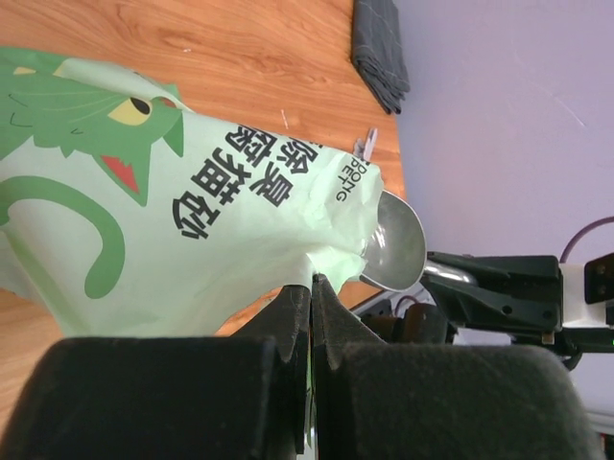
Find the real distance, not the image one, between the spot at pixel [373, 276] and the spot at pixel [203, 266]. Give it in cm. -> Around 15.5 cm, point to point.
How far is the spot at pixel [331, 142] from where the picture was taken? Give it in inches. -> The depth is 23.6 in.
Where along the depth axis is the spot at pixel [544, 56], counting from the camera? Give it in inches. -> Maybe 26.8 in.
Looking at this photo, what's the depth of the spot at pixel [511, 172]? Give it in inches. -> It's 29.0 in away.
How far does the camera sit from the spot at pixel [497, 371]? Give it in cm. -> It's roughly 3.3 cm from the lens.
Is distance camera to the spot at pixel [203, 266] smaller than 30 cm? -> yes
